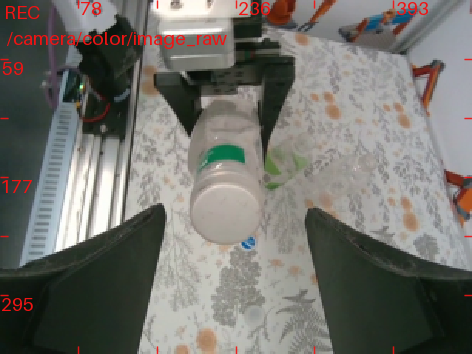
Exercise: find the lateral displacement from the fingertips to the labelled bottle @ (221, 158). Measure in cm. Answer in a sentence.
It's 0.8 cm to the left.
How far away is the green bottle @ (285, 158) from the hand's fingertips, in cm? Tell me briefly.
Estimated at 31.0 cm.
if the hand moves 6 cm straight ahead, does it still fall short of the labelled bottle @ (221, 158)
No
